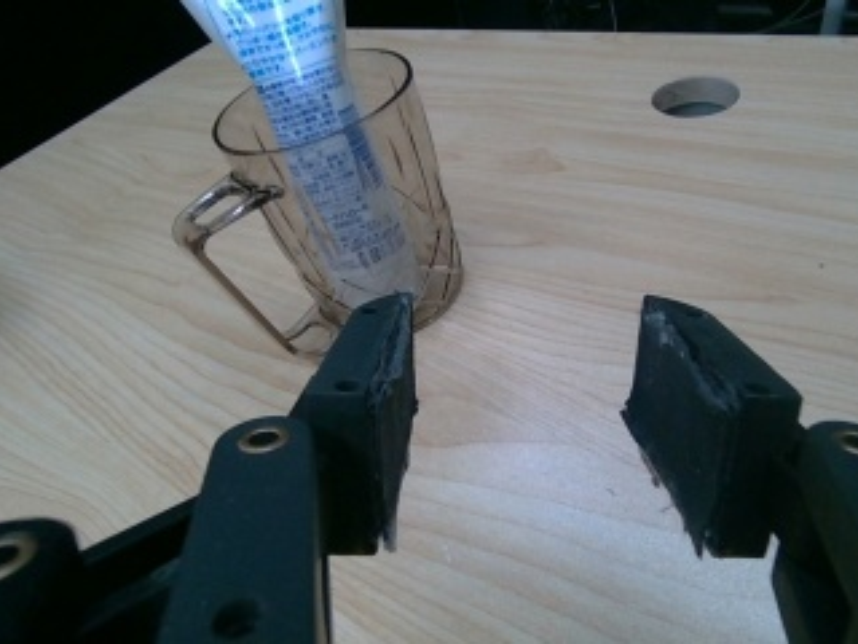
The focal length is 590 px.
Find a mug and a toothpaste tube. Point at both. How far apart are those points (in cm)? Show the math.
Mug: at (269, 189), depth ≈ 20.6 cm
Toothpaste tube: at (280, 36), depth ≈ 19.5 cm
Offset in the image plane ≈ 5.0 cm
Depth offset = 20.6 - 19.5 = 1.1 cm
Straight-line distance = sqrt(offset in the image plane^2 + depth offset^2) = sqrt(5.0^2 + 1.1^2) = 5.1 cm
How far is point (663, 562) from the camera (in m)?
0.17
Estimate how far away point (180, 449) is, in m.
0.24
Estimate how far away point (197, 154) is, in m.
0.45
